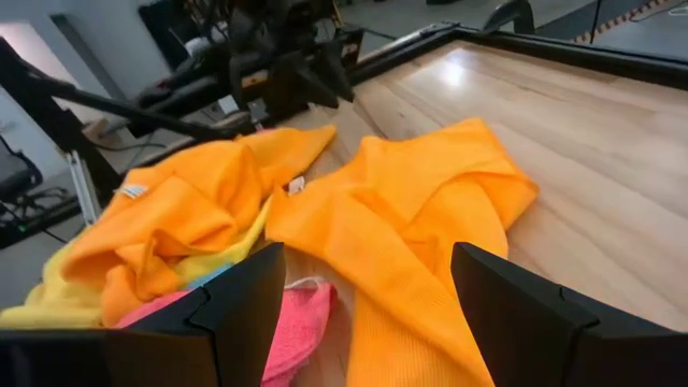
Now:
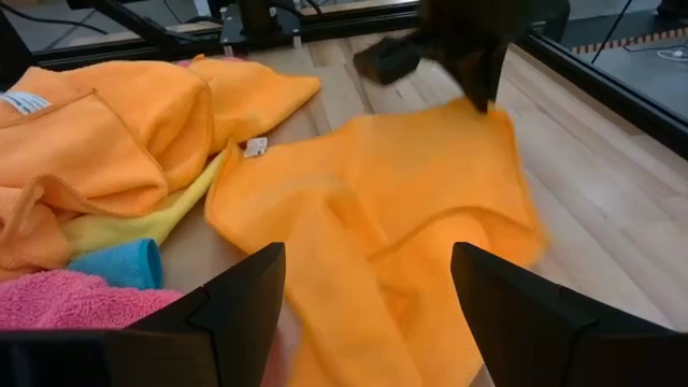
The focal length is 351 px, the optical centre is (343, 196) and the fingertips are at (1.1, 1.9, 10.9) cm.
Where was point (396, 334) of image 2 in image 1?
[424, 269]
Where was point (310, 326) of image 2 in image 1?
[358, 280]
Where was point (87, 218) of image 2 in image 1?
[189, 258]
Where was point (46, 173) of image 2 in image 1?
[157, 228]
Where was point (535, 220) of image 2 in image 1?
[518, 169]
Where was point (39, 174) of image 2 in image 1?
[152, 230]
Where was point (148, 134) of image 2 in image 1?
[216, 193]
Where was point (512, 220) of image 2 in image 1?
[499, 174]
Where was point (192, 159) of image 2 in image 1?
[251, 203]
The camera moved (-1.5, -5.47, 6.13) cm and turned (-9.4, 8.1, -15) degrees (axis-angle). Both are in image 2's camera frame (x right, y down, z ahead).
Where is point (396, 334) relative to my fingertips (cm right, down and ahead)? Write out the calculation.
Same point in image 1: (424, 269)
Lens distortion: small
With the camera's turn undone = (424, 269) rotated by (9.4, -8.1, 15) degrees = (359, 221)
Parallax in y = 221 - 334 = -113 px
Pixels from centre = 221 - 196 = 25 px
Depth = (focal length · move down - pixels from centre · move ahead) / parallax = (351 · (-5.47) - 25 · 6.13) / (-113) = (-1919.97 - 153.25) / (-113) = -2073.22 / (-113) = 18.3 cm
Right of the camera = (x - centre x) · depth / focal length = (396 - 343) · 18.3 / 351 = 2.8 cm
Down from the camera = (y - centre y) · depth / focal length = (334 - 196) · 18.3 / 351 = 7.2 cm
From the fingertips = (right, down, depth) - fingertips = (2.8, 7.2, 18.3) - (1.1, 1.9, 10.9) = (1.7, 5.3, 7.4) cm
If I closed now, would that point be between the fingertips? no
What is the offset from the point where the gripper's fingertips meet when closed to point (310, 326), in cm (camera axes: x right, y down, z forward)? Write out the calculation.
Same point in image 1: (358, 280)
Lens distortion: small
With the camera's turn undone = (358, 280) rotated by (9.4, -8.1, 15) degrees = (294, 216)
Parallax in y = 216 - 326 = -110 px
Pixels from centre = 216 - 196 = 20 px
Depth = (focal length · move down - pixels from centre · move ahead) / parallax = (351 · (-5.47) - 20 · 6.13) / (-110) = (-1919.97 - 122.6) / (-110) = -2042.57 / (-110) = 18.6 cm
Right of the camera = (x - centre x) · depth / focal length = (310 - 343) · 18.6 / 351 = -1.7 cm
Down from the camera = (y - centre y) · depth / focal length = (326 - 196) · 18.6 / 351 = 6.9 cm
From the fingertips = (right, down, depth) - fingertips = (-1.7, 6.9, 18.6) - (1.1, 1.9, 10.9) = (-2.8, 5.0, 7.7) cm
If I closed now, would that point be between the fingertips? no
